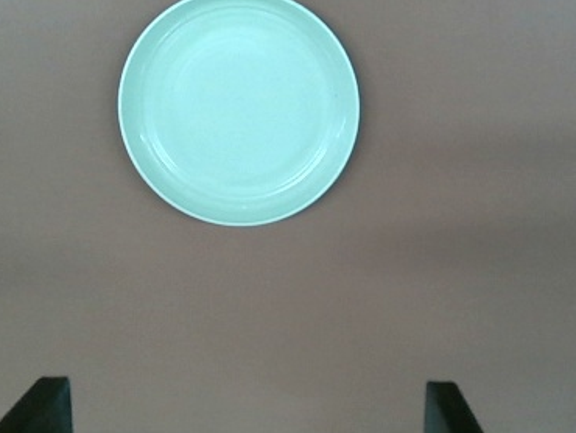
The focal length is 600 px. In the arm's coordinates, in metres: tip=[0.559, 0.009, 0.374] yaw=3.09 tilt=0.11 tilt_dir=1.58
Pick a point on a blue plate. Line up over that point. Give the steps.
Blue plate: pixel (238, 106)
Going straight down, the gripper lands at: (273, 148)
Offset right in the image ~ -0.029 m
Offset up in the image ~ 0.037 m
Image right, in the arm's axes = (cos(yaw), sin(yaw)) = (cos(3.09), sin(3.09)) = (-0.999, 0.052)
Image up, in the arm's axes = (-sin(yaw), cos(yaw)) = (-0.052, -0.999)
Move = offset right * image right + offset up * image up = -0.029 * (-0.999, 0.052) + 0.037 * (-0.052, -0.999) = (0.027, -0.038) m
Goal = tip + move = (0.559, 0.009) + (0.027, -0.038) = (0.586, -0.029) m
Length of the move = sqrt(0.027**2 + (-0.038)**2) = 0.047 m
Already lined up (within 0.02 m)? 0.047 >= 0.02, so no
